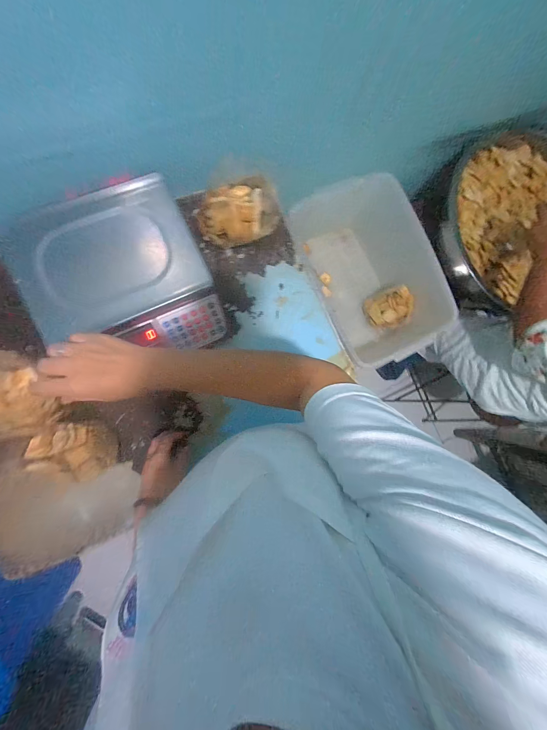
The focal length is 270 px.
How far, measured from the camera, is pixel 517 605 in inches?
4.88

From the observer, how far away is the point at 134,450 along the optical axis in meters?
0.552

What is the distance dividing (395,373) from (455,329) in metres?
0.526

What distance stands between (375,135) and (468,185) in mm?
337

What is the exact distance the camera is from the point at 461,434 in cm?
136.6

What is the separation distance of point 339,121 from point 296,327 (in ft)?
1.933

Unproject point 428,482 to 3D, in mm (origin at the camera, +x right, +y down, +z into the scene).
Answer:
(105, 79, 182)

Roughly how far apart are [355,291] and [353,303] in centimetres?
4.3

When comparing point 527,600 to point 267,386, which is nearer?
point 527,600

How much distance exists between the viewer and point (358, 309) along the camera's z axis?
37.82 inches

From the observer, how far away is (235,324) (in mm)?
593

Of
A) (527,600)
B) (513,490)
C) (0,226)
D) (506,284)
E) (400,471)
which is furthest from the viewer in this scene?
(513,490)

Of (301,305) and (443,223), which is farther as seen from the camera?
(443,223)

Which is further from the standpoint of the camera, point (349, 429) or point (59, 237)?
point (59, 237)

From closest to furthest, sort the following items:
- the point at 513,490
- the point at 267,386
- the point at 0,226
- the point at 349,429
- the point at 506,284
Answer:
the point at 349,429 → the point at 267,386 → the point at 0,226 → the point at 506,284 → the point at 513,490

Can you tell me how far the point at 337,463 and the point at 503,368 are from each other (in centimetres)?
81.8

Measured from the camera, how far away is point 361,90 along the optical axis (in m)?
0.688

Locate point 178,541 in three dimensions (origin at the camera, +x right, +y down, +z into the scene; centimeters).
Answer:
(-8.9, 16.5, 25.2)

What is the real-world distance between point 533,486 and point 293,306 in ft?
4.296

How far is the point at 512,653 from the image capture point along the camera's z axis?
0.116 metres

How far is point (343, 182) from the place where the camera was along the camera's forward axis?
788 millimetres

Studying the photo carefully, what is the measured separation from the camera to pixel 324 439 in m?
0.264

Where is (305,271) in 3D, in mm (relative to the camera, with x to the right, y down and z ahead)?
(73, -215, 622)
